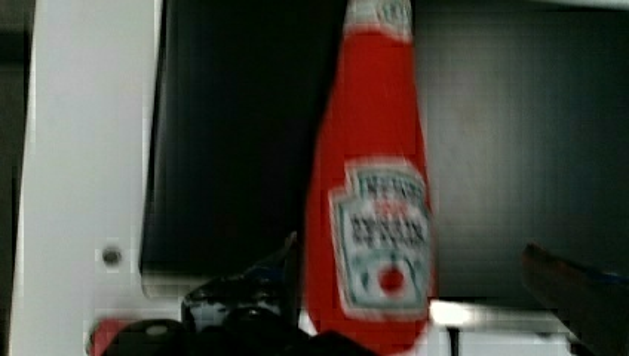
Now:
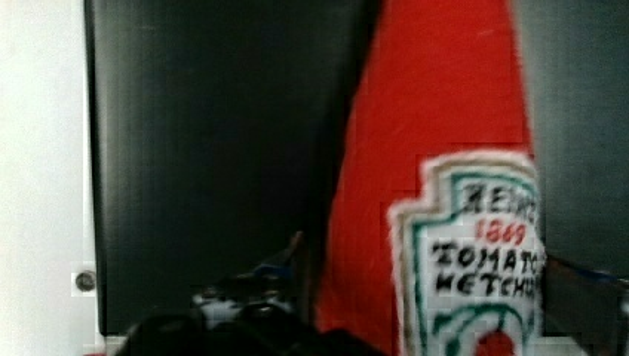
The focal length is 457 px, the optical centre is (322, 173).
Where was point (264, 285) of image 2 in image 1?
on the gripper
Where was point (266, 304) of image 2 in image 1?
on the gripper
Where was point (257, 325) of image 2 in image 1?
on the gripper
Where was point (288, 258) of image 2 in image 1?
on the gripper
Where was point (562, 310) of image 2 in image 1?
on the gripper
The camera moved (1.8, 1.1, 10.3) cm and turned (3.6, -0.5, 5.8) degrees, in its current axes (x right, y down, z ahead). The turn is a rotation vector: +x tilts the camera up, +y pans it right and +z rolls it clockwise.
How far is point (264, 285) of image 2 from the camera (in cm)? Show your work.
Same point in image 1: it moves with the camera, so can't triangulate
Estimated depth ≈ 11.8 cm
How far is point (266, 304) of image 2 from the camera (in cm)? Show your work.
Same point in image 1: it moves with the camera, so can't triangulate
Estimated depth ≈ 10.6 cm
